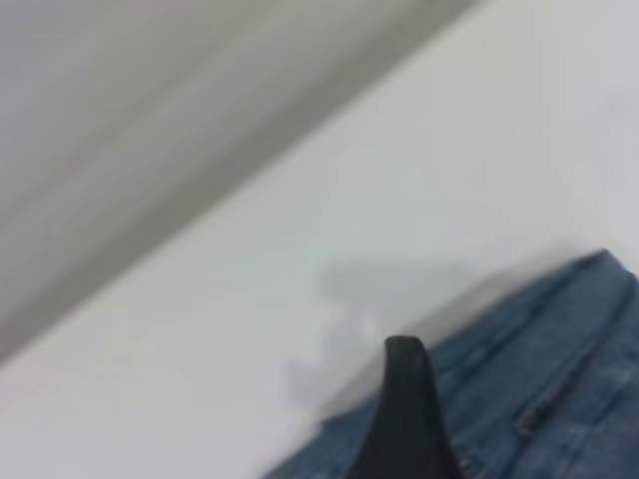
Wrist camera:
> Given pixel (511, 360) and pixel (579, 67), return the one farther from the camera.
It's pixel (579, 67).
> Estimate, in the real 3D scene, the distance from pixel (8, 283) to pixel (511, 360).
~324 mm
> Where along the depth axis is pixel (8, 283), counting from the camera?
Roughly 411 mm from the viewpoint.
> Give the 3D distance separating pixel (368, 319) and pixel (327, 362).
roughly 37 mm
